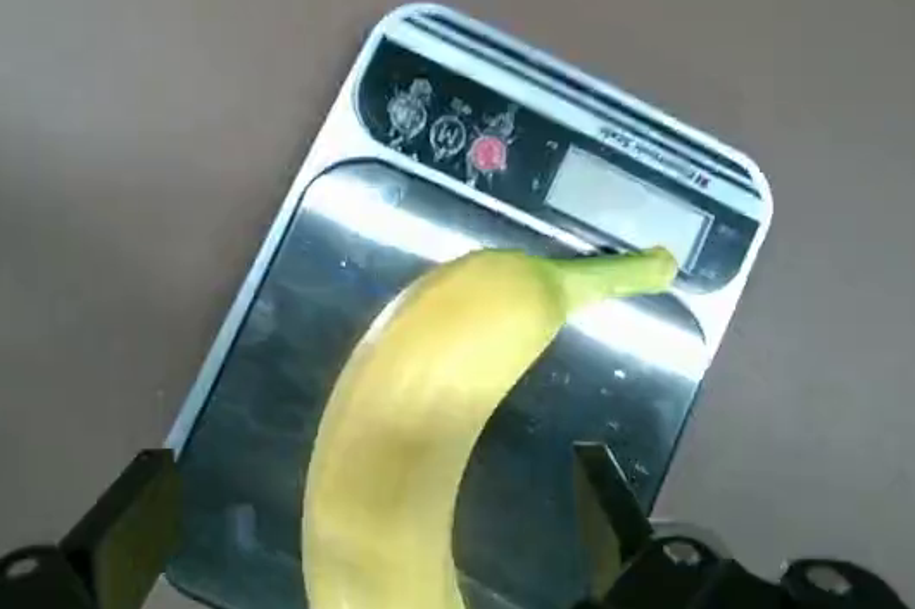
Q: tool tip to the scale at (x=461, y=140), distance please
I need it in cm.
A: 9.9
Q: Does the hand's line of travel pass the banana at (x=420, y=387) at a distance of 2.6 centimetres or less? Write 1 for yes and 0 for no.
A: 1
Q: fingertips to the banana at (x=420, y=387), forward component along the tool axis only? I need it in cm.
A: 1.4
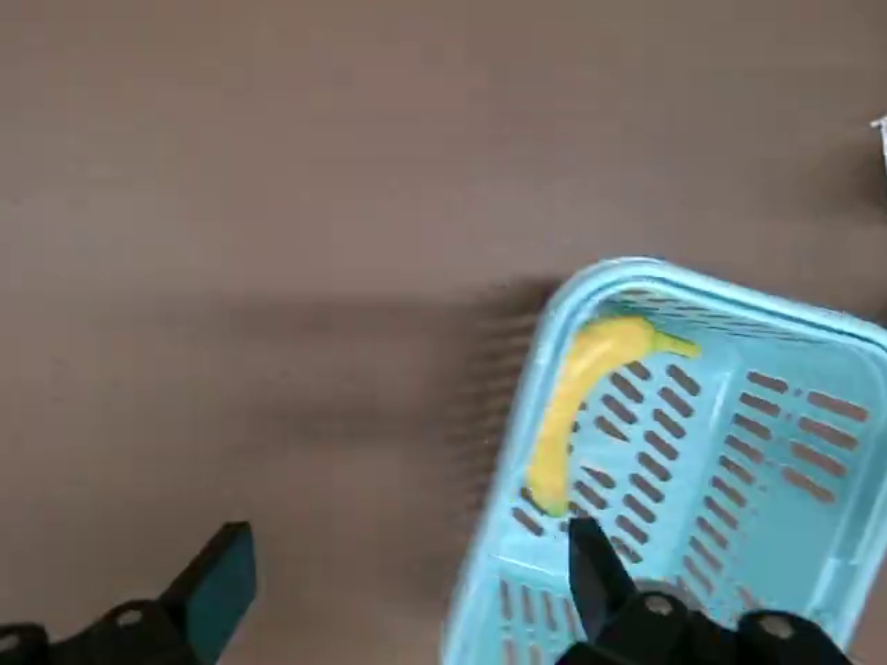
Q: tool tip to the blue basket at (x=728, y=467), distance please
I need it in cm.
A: 33.7
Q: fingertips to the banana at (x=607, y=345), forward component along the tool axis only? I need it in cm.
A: 20.8
